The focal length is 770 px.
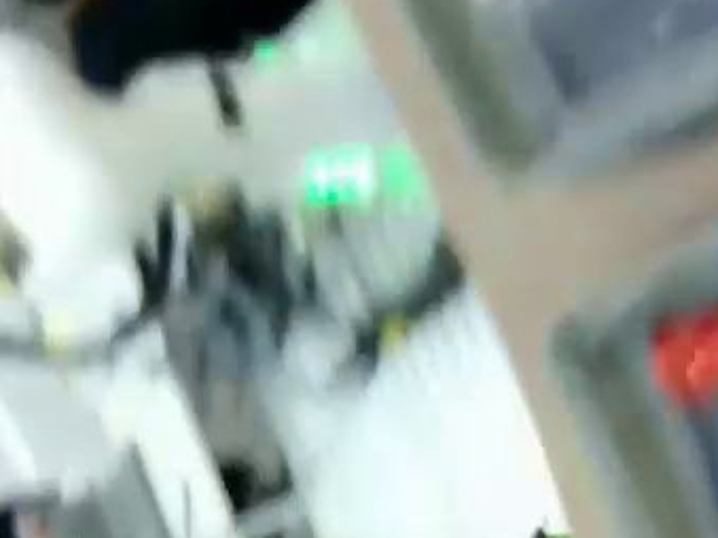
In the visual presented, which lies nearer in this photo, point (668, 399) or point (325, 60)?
point (668, 399)

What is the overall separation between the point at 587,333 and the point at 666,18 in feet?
0.643

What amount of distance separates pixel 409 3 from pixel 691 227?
0.725ft

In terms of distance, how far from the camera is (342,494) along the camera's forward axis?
95.5cm

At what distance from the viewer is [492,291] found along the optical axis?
1.841 feet

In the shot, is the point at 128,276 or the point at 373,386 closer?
the point at 373,386

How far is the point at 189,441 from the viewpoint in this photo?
998 millimetres

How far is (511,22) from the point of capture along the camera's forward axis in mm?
506

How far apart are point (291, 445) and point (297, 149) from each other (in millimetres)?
450

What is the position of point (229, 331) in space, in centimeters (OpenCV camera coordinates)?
(-17.4, 8.3, 103.4)

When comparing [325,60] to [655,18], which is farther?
[325,60]

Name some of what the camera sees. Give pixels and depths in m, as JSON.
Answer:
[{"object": "basket", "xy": [608, 352], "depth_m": 0.476}]

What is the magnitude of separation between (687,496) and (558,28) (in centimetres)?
31.1

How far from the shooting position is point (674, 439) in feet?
1.513

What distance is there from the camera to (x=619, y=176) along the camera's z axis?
0.474m

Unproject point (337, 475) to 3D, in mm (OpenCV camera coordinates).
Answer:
(-24, 258, 951)

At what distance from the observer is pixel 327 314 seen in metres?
0.903

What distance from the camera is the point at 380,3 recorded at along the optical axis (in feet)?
1.936
